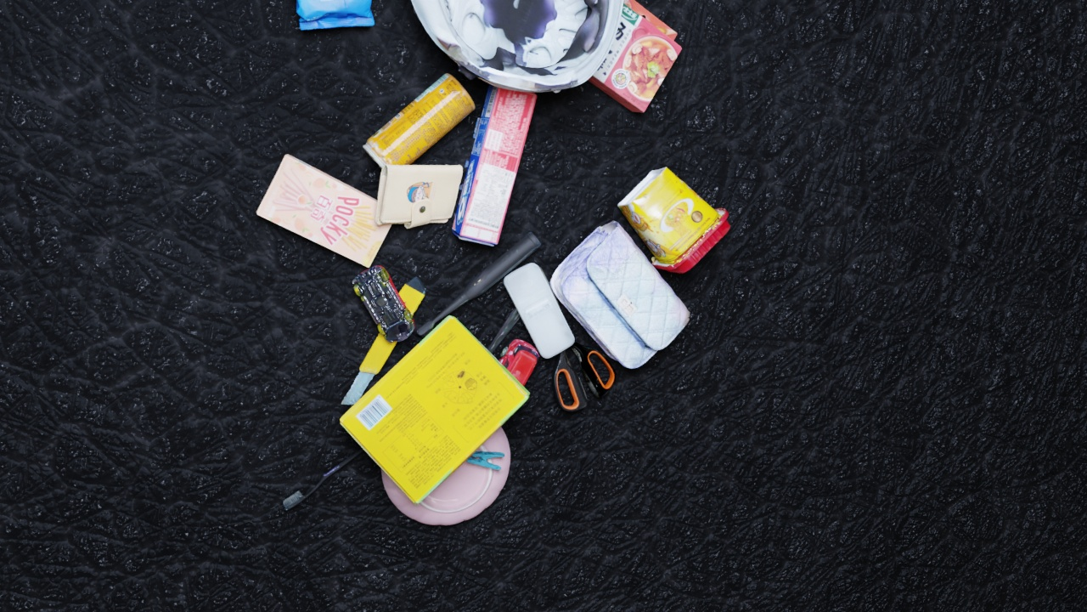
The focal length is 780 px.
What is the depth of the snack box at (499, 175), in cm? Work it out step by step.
Edge pixels: (510, 90), (471, 242)
Physical size across the view ~ 20.9 cm
Size in the image = sqrt((510 - 471)**2 + (242 - 90)**2) = 157 px
Distance from the camera = focal length * physical size / size in the image = 780 * 20.9 / 157 = 103.8 cm
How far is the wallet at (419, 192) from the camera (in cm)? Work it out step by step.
Edge pixels: (377, 195), (458, 195)
Physical size across the view ~ 10.4 cm
Size in the image = 458 - 377 = 81 px
Distance from the camera = focal length * physical size / size in the image = 780 * 10.4 / 81 = 100.1 cm
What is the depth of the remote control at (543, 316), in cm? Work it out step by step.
Edge pixels: (518, 267), (560, 352)
Physical size across the view ~ 13.5 cm
Size in the image = sqrt((560 - 518)**2 + (352 - 267)**2) = 95 px
Distance from the camera = focal length * physical size / size in the image = 780 * 13.5 / 95 = 110.8 cm
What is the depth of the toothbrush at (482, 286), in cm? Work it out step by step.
Edge pixels: (420, 335), (537, 237)
Physical size across the view ~ 21.3 cm
Size in the image = sqrt((537 - 420)**2 + (335 - 237)**2) = 153 px
Distance from the camera = focal length * physical size / size in the image = 780 * 21.3 / 153 = 108.6 cm
